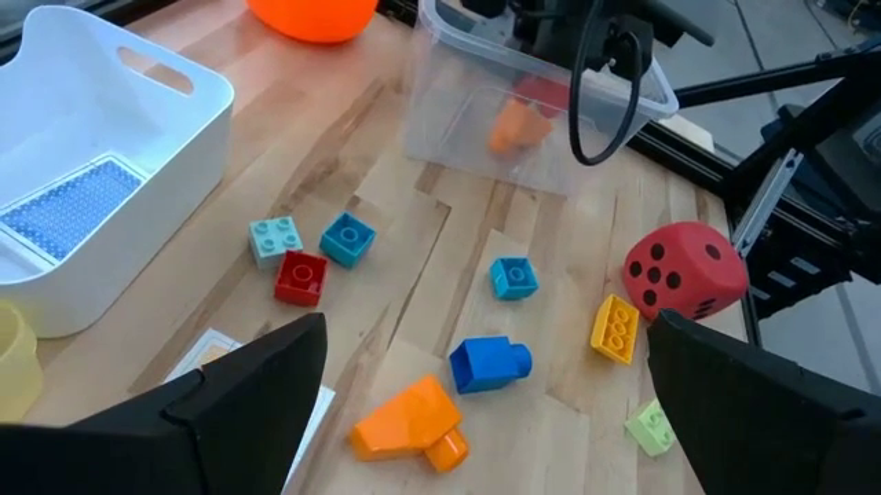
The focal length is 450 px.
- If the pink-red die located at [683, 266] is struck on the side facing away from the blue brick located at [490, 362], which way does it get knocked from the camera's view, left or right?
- Left
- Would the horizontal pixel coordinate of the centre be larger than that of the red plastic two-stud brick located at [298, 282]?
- Yes
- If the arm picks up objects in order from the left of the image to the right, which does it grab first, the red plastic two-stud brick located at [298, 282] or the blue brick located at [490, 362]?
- The red plastic two-stud brick
